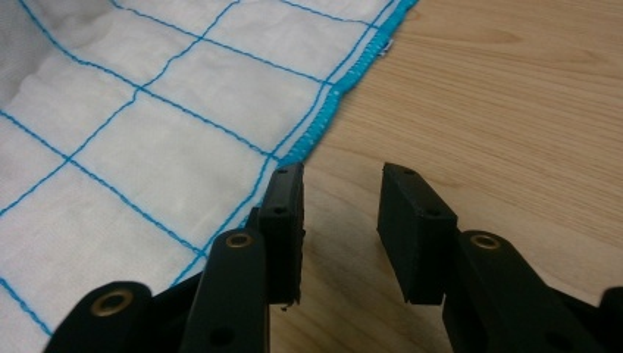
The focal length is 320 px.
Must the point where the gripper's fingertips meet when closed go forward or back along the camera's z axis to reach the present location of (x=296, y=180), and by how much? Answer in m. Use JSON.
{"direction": "back", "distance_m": 0.027}

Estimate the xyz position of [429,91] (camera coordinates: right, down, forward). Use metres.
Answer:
(0.054, -0.038, 0.146)

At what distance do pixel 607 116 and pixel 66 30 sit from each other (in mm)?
285

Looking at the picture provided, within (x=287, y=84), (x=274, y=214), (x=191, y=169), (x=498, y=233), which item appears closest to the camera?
(x=274, y=214)

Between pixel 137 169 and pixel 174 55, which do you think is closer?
pixel 137 169

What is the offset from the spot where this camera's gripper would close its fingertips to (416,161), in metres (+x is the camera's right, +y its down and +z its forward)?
(0.034, -0.013, 0.016)

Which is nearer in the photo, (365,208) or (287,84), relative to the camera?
(365,208)

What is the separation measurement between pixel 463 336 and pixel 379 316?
3.9cm

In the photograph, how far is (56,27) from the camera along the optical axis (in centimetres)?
19.5

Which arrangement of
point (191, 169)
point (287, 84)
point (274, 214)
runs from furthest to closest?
1. point (287, 84)
2. point (191, 169)
3. point (274, 214)

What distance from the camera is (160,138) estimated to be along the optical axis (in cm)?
14.3

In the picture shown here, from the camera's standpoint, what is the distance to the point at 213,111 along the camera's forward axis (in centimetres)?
14.9

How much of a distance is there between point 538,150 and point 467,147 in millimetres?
27

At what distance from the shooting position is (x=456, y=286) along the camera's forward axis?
66 millimetres

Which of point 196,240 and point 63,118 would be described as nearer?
point 196,240

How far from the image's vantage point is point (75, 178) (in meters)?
0.136

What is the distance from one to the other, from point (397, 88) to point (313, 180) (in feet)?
0.200

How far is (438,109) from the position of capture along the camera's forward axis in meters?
0.140

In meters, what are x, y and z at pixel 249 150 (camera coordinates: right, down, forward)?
(-0.026, -0.011, 0.136)

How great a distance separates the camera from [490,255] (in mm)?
62

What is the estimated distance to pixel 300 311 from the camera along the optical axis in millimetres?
103

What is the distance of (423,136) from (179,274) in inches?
4.26

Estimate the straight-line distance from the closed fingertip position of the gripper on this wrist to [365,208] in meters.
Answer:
0.015

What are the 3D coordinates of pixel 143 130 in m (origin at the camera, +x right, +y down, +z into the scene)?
(-0.077, -0.021, 0.147)

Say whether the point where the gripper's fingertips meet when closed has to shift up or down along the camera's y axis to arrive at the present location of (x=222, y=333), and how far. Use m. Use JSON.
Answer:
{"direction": "down", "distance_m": 0.017}

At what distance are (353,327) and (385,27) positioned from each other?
14.4 cm

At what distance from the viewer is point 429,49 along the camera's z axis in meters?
0.159
